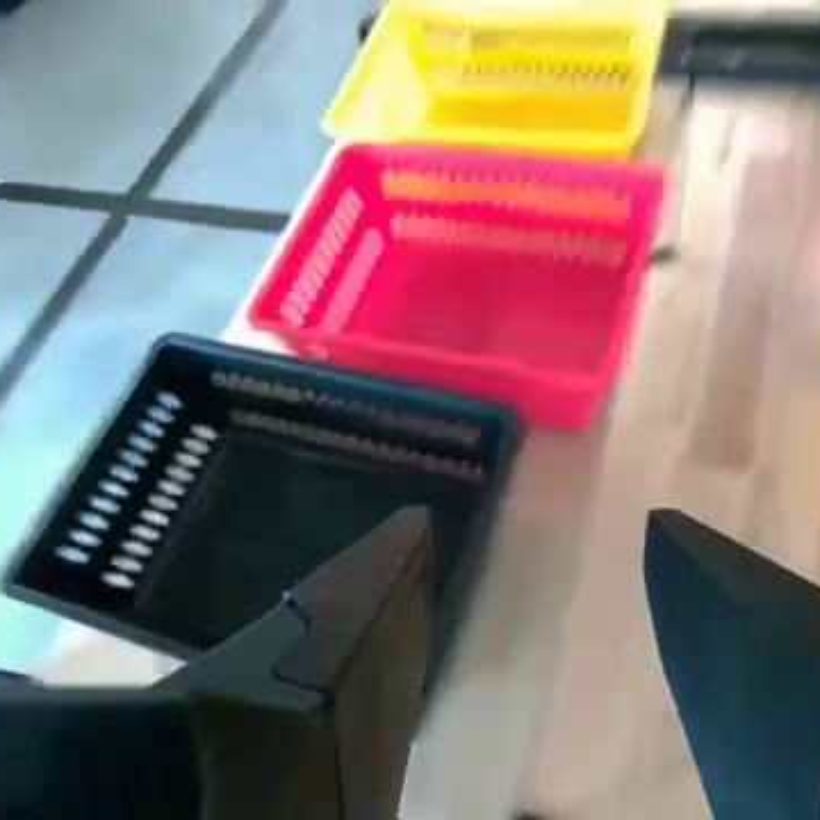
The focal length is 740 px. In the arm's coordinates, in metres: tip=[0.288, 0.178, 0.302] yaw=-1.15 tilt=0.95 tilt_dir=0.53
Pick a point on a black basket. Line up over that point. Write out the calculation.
Black basket: pixel (265, 452)
Spot straight below the gripper: (607, 804)
Gap right in the image ~ -0.134 m
Gap up in the image ~ 0.125 m
Image right, in the arm's axes = (cos(yaw), sin(yaw)) = (cos(-1.15), sin(-1.15)) = (0.408, -0.913)
Image up, in the arm's axes = (-sin(yaw), cos(yaw)) = (0.913, 0.408)
Move = gap right * image right + gap up * image up = -0.134 * (0.408, -0.913) + 0.125 * (0.913, 0.408) = (0.059, 0.173) m
Goal = tip + move = (0.288, 0.178) + (0.059, 0.173) = (0.347, 0.351) m
Length of the move = sqrt(0.059**2 + 0.173**2) = 0.183 m
Lined up to begin with (within 0.02 m)? 0.183 >= 0.02, so no
